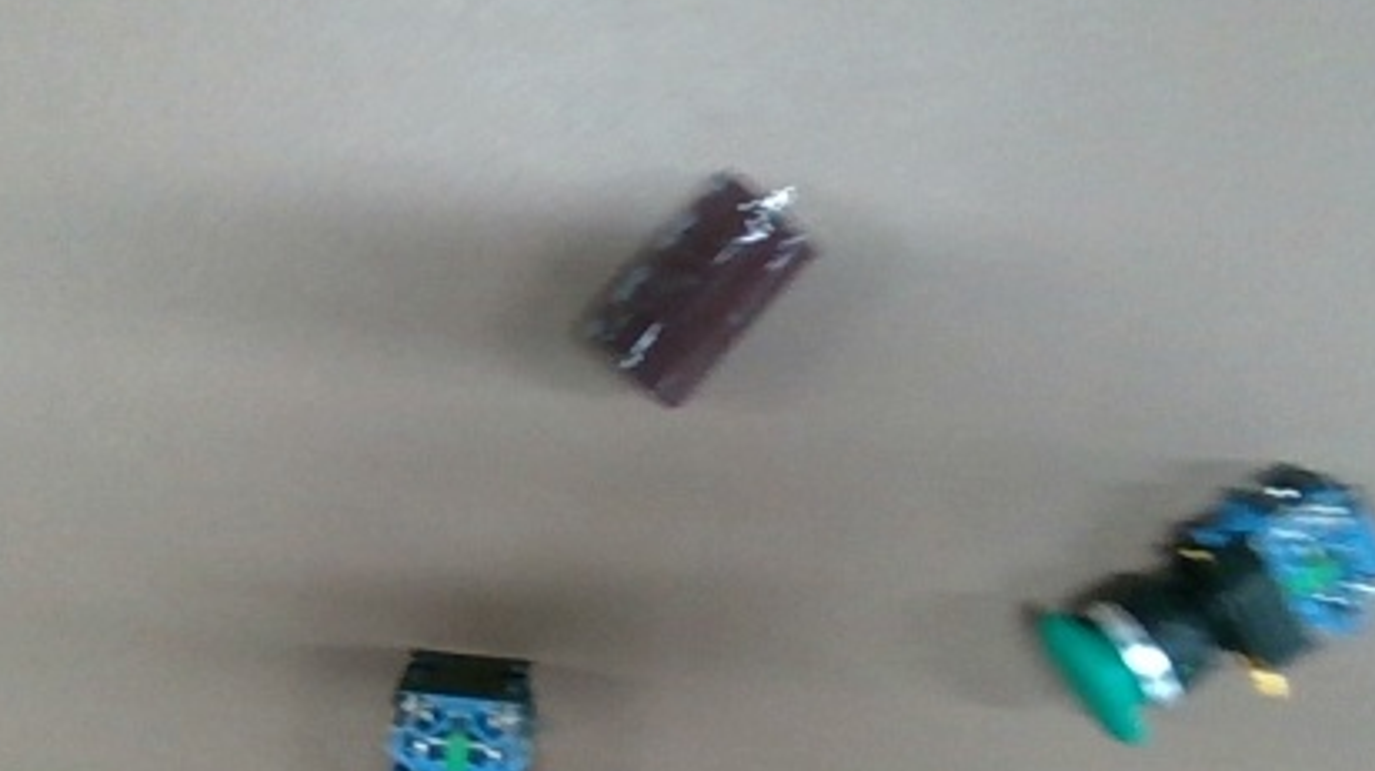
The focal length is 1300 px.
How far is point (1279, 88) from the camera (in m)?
0.305
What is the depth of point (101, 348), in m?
0.328
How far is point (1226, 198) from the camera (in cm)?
31.2
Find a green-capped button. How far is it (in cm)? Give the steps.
Location: (1209, 595)
Endpoints: (1075, 699), (1373, 515)
Span in the image = sqrt((1373 - 1075)^2 + (699 - 515)^2) = 350 px
True span: about 8.2 cm
Depth = focal length * true span / span in the image = 1300 * 8.2 / 350 = 30.5 cm
